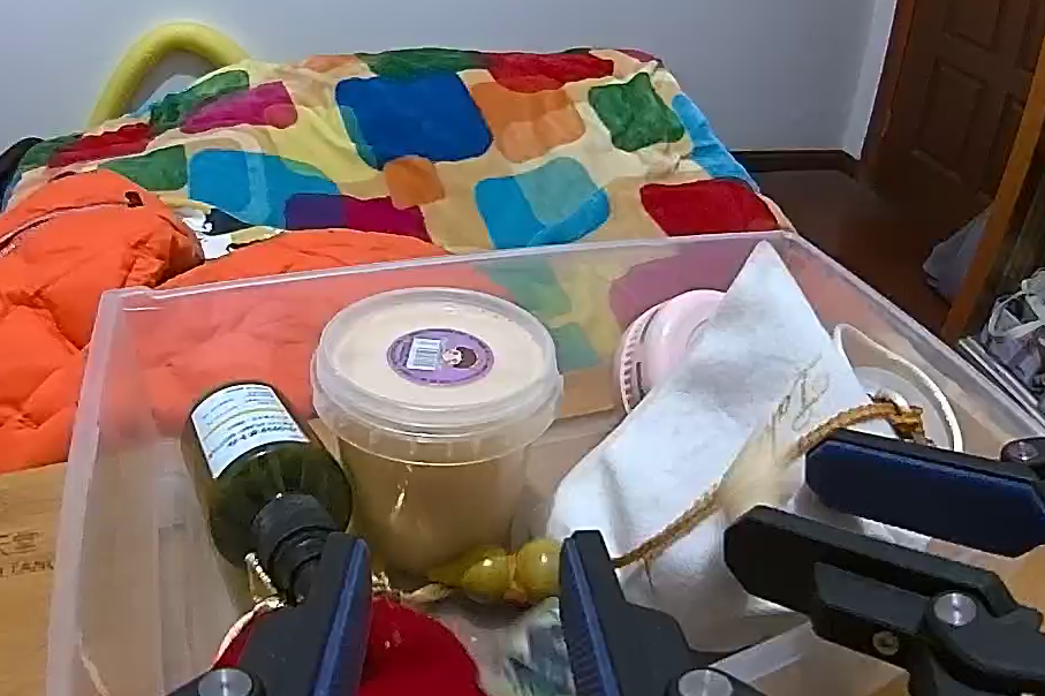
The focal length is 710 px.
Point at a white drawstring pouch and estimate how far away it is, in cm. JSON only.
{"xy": [712, 415], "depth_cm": 18.6}
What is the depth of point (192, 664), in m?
0.175
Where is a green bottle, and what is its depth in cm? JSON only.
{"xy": [269, 461], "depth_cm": 17.9}
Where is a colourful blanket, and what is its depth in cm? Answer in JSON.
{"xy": [470, 150], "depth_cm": 74.5}
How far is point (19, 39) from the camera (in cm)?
121.5
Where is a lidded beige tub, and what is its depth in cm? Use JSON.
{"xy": [436, 369], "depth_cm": 18.7}
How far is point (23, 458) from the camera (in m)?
0.257
